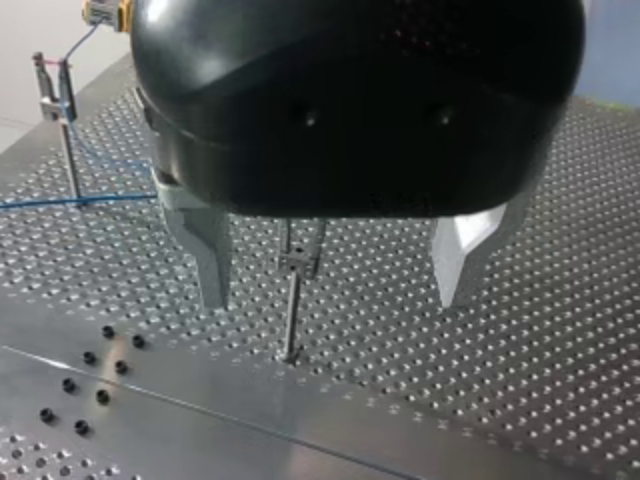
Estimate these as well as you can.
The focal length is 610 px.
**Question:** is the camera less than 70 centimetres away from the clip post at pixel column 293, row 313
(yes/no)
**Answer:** Yes

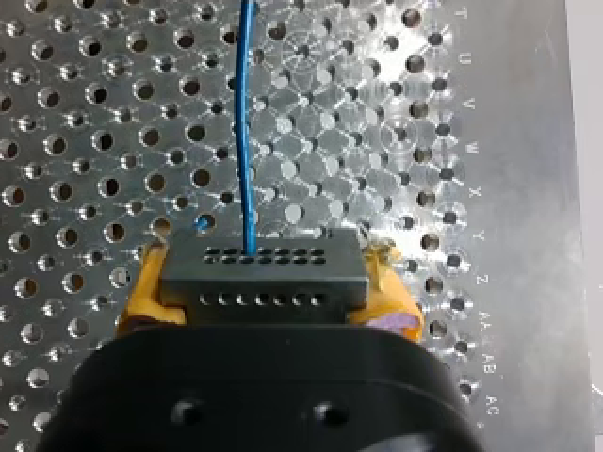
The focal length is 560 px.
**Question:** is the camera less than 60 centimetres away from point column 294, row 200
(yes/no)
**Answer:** Yes

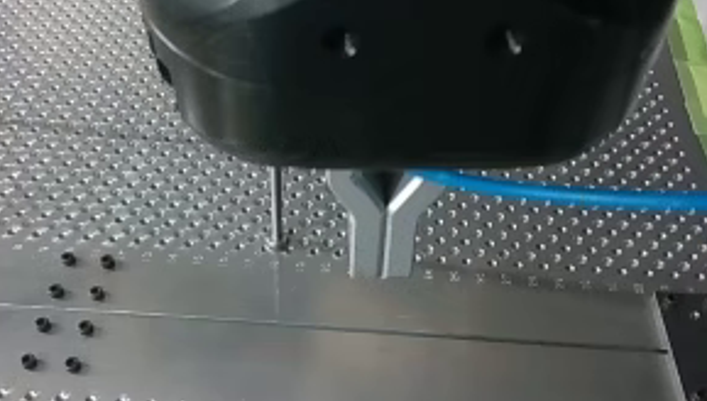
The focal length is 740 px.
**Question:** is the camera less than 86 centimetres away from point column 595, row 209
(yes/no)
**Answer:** Yes

